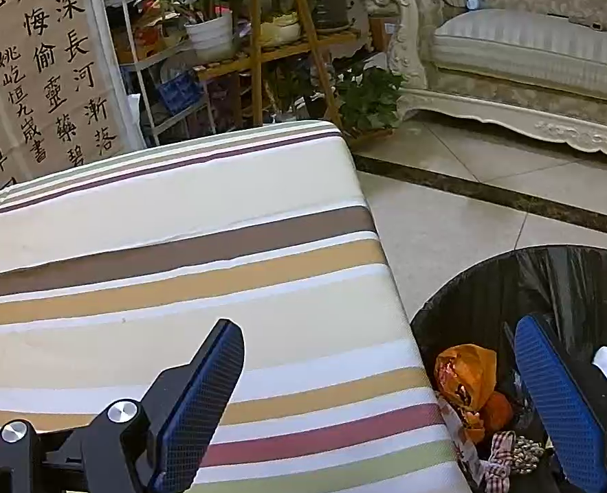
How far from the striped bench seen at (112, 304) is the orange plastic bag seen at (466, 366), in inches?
About 9.7 in apart.
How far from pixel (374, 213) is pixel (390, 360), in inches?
About 44.0 in apart.
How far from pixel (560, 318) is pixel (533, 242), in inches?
About 34.7 in apart.
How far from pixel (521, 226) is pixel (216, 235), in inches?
About 42.7 in apart.
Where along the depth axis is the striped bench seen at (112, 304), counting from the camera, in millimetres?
Approximately 260 mm.
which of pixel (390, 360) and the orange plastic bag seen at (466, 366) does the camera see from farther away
The more distant is the orange plastic bag seen at (466, 366).
